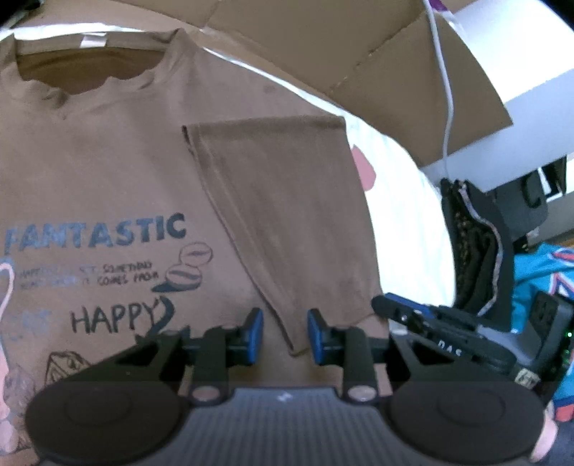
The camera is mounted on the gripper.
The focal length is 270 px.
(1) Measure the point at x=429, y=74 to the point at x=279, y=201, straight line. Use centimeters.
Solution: Just about 28.9 cm.
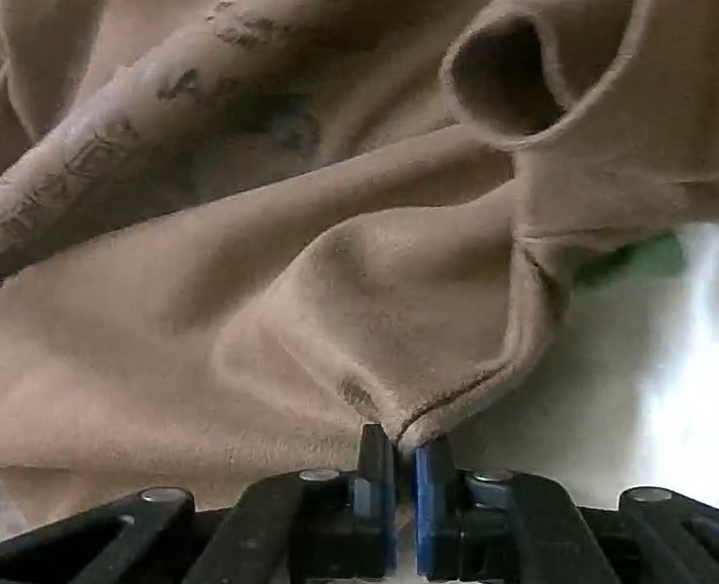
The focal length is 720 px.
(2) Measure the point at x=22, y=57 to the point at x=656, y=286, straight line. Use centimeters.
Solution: Just about 24.3 cm.
